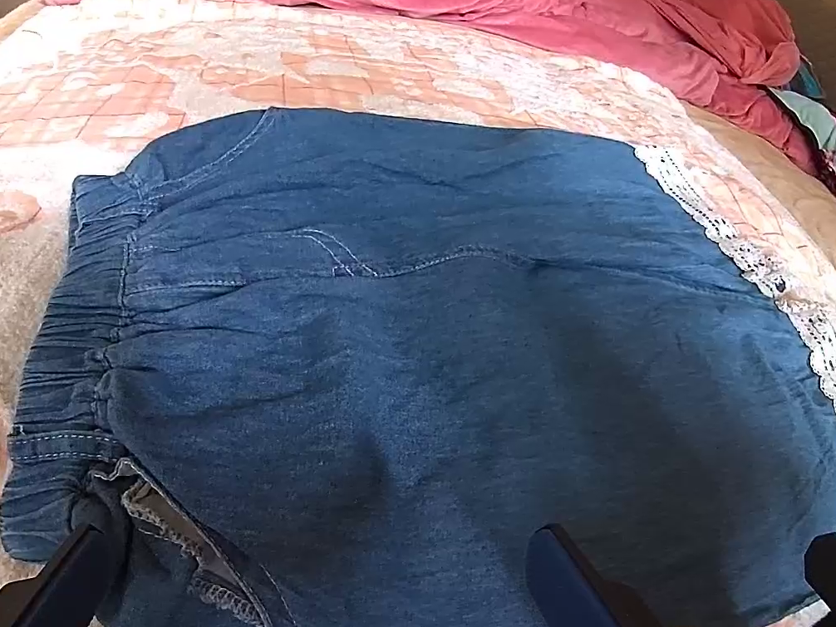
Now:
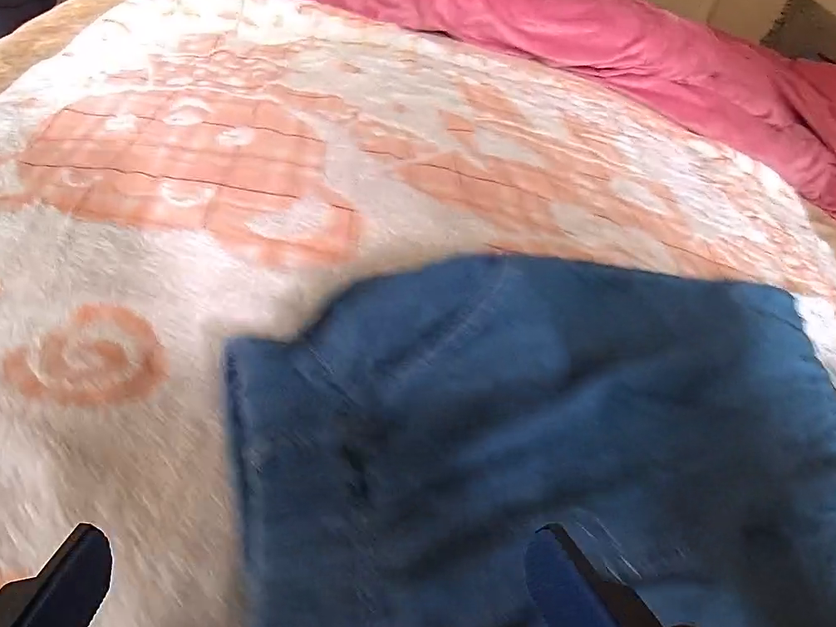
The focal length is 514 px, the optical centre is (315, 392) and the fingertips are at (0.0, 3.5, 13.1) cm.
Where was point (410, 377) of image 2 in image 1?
[191, 179]
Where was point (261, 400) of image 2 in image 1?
[87, 203]
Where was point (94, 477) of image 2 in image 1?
out of view
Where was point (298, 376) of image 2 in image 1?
[112, 186]
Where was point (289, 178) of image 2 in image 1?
[142, 105]
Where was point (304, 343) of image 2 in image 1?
[121, 173]
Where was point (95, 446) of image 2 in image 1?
out of view
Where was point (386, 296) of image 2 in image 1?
[176, 139]
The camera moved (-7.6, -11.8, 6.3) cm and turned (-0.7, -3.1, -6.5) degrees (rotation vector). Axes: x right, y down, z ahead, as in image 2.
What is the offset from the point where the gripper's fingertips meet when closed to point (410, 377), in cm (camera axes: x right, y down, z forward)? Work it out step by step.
In image 1: (191, 179)
Lens distortion: too large to triangulate
Depth by eye ≈ 18.6 cm
Right of the camera = (x − centre x) × depth ÷ focal length = (410 − 315) × 18.6 ÷ 514 = 3.4 cm
Down from the camera = (y − centre y) × depth ÷ focal length = (377 − 392) × 18.6 ÷ 514 = -0.5 cm
From the fingertips = (right, down, depth) − fingertips = (3.4, -0.5, 18.6) − (0.0, 3.5, 13.1) = (3.4, -4.0, 5.5) cm
Is that point where the fingertips would close? no
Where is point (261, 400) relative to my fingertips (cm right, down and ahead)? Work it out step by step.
In image 1: (87, 203)
Lens distortion: too large to triangulate
Depth by eye ≈ 17.8 cm
Right of the camera = (x − centre x) × depth ÷ focal length = (261 − 315) × 17.8 ÷ 514 = -1.9 cm
Down from the camera = (y − centre y) × depth ÷ focal length = (400 − 392) × 17.8 ÷ 514 = 0.3 cm
From the fingertips = (right, down, depth) − fingertips = (-1.9, 0.3, 17.8) − (0.0, 3.5, 13.1) = (-1.9, -3.2, 4.7) cm
Is that point where the fingertips would close? no
